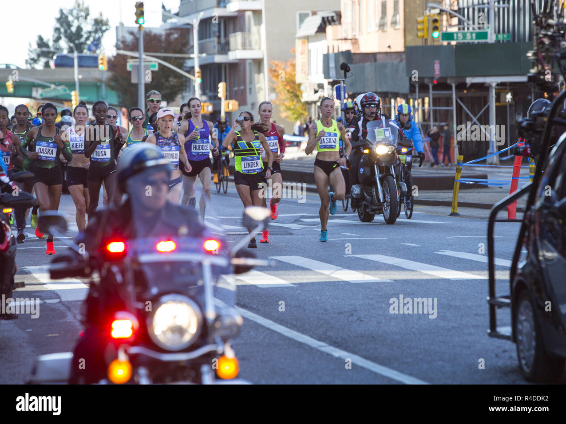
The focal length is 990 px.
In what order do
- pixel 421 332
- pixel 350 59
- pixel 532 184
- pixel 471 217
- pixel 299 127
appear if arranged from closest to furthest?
pixel 532 184
pixel 421 332
pixel 471 217
pixel 350 59
pixel 299 127

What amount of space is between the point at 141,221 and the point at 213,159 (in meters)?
26.2

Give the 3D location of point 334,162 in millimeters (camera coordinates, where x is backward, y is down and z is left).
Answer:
(-14922, -748, -771)

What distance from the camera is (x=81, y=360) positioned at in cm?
489

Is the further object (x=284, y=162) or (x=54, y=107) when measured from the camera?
(x=284, y=162)

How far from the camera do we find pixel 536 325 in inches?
237

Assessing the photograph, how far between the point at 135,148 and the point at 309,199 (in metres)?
20.7

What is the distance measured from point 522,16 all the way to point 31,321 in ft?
122

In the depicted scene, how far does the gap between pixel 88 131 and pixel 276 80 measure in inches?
2264

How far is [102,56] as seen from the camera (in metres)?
55.3

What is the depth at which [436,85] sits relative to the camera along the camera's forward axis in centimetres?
4157

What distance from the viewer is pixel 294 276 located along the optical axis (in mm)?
11406

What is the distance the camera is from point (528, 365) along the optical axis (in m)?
6.22

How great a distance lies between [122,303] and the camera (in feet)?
15.5

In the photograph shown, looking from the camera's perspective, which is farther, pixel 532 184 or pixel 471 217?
pixel 471 217

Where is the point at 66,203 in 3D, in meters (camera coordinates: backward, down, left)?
(-24.42, -0.20, 5.35)

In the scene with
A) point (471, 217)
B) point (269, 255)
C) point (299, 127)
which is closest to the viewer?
point (269, 255)

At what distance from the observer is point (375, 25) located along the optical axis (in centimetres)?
5250

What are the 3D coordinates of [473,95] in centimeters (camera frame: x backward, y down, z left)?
(-4082, -483, -789)

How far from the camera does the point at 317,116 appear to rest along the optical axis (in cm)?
6163

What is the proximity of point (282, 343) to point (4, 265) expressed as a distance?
225cm

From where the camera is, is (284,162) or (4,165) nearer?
(4,165)

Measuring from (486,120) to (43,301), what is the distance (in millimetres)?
33319
